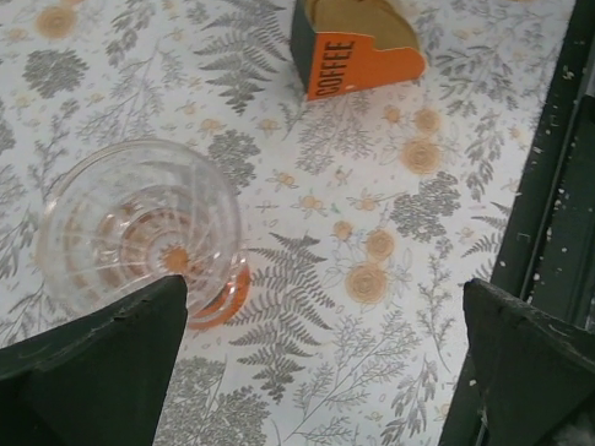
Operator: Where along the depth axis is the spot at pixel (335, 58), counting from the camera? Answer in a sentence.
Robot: The camera is 42.2 centimetres from the spot at pixel (335, 58).
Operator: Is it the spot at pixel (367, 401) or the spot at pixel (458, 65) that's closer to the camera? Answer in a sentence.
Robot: The spot at pixel (367, 401) is nearer the lens.
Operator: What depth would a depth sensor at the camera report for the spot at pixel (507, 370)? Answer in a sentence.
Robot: I'd say 10.9 centimetres.
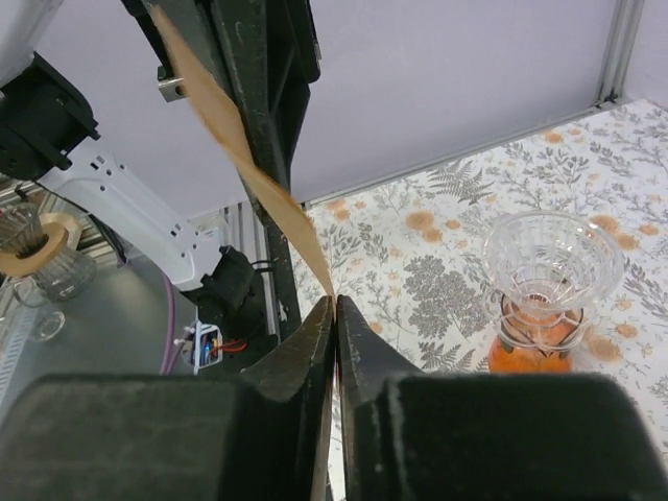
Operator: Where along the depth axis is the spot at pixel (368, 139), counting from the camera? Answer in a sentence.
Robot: The camera is 79.4 centimetres from the spot at pixel (368, 139).
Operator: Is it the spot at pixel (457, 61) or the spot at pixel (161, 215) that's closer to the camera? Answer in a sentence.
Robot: The spot at pixel (161, 215) is nearer the lens.
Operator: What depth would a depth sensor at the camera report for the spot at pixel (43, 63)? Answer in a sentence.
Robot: I'd say 37.4 centimetres.
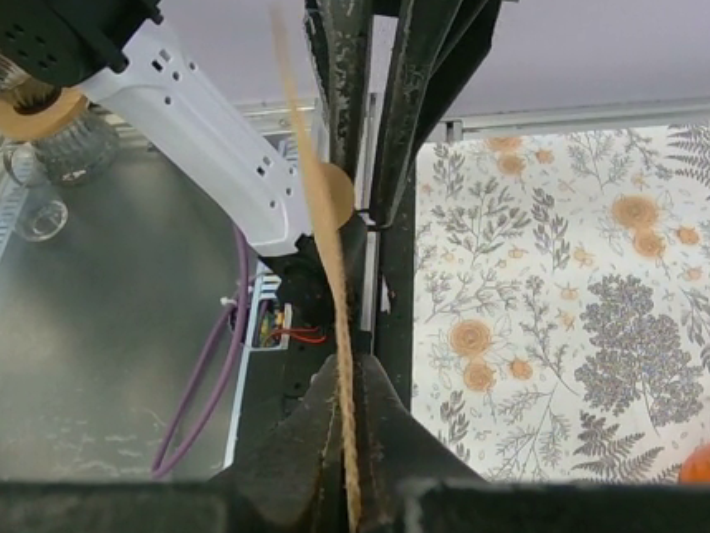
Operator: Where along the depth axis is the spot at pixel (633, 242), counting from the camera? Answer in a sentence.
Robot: The camera is 64.6 centimetres from the spot at pixel (633, 242).
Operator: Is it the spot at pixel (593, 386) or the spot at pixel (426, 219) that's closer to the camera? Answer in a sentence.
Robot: The spot at pixel (593, 386) is nearer the lens.
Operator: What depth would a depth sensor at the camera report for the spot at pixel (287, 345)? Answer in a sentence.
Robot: I'd say 65.0 centimetres.
